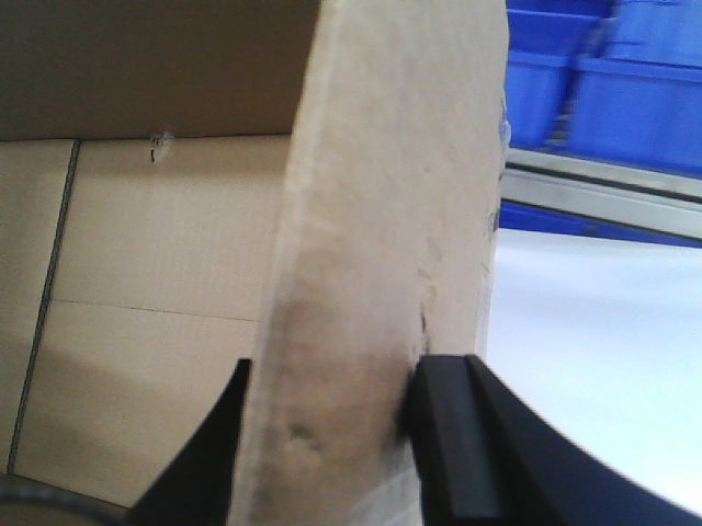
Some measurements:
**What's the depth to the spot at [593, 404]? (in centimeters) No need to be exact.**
56 centimeters.

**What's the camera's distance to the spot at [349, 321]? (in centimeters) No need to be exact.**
8 centimeters.

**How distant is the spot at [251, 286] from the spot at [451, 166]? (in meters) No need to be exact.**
0.24 meters.

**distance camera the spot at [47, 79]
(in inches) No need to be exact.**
13 inches.

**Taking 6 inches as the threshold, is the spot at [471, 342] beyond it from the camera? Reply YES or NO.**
YES.

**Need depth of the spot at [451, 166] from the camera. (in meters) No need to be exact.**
0.14 meters.

